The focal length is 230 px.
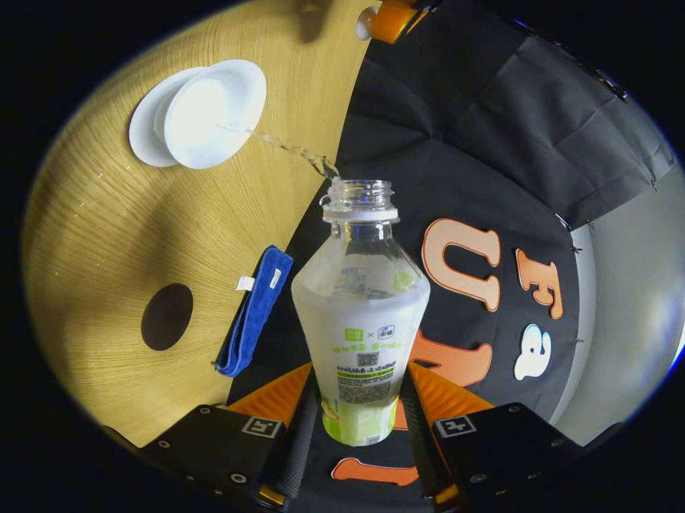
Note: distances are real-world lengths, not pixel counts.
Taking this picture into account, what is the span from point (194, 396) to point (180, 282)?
0.33 meters

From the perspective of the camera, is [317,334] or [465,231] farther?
[465,231]

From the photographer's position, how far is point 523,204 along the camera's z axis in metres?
0.76

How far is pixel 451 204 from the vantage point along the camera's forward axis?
2.381 feet

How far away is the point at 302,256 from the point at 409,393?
552 mm

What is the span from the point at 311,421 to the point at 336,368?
0.04 m

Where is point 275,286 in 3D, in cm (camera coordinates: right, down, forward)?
(-17.0, 8.6, 56.2)

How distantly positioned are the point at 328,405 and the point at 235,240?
33.9 centimetres

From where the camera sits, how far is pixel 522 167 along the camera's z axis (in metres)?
0.68

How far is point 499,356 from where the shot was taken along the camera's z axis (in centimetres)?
53.0

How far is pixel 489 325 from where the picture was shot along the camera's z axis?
56.9cm

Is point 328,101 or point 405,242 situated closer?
point 328,101

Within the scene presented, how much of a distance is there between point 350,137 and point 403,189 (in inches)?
12.15

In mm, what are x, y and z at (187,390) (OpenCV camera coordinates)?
(-316, 295, 296)

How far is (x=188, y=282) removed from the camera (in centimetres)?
26.5

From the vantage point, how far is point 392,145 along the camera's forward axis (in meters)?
0.75

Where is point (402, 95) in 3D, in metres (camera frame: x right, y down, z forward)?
(0.187, -0.628, 0.575)

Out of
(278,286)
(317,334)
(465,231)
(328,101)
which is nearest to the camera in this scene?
(317,334)

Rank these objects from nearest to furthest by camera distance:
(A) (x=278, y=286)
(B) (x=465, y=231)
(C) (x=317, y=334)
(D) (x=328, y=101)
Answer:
1. (C) (x=317, y=334)
2. (D) (x=328, y=101)
3. (A) (x=278, y=286)
4. (B) (x=465, y=231)

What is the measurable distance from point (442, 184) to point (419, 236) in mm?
270

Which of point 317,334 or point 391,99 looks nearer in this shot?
point 317,334

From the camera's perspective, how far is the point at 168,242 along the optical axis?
0.20 metres

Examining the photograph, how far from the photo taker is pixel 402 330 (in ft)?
0.27
